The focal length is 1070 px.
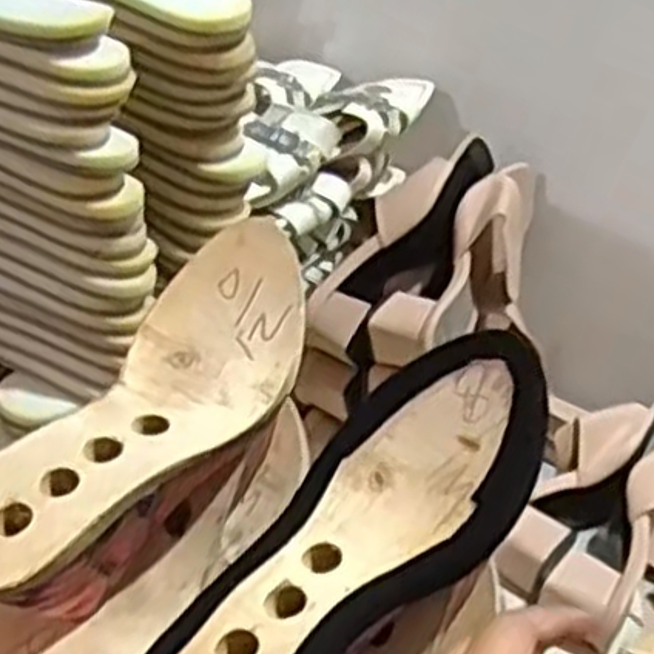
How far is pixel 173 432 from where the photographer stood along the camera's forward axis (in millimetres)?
489

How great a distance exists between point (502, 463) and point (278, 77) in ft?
2.007

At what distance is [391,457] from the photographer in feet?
1.543

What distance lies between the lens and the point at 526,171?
0.971m

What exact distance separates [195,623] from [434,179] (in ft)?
1.862

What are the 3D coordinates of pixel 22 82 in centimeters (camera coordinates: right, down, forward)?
(-16.0, -12.9, 54.6)

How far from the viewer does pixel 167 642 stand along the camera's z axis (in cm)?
40.1

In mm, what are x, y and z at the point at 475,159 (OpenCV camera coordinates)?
(130, -147, 951)

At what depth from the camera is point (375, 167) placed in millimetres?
956

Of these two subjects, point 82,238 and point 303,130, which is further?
point 303,130

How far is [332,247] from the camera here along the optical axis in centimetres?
94.1

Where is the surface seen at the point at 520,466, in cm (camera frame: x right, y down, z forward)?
(8.0, 5.8, 45.9)

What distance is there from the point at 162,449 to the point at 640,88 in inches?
23.55

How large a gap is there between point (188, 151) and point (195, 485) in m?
0.217

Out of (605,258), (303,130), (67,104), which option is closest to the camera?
(67,104)

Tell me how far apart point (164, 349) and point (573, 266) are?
0.545 m

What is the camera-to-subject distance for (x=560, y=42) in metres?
0.946

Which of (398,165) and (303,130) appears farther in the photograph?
(398,165)

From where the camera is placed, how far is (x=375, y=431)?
0.477 metres

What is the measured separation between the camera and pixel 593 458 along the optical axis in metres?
0.916

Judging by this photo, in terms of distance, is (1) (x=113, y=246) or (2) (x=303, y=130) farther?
(2) (x=303, y=130)

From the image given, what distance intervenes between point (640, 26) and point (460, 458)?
0.564m

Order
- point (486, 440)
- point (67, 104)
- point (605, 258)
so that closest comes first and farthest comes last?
point (486, 440)
point (67, 104)
point (605, 258)
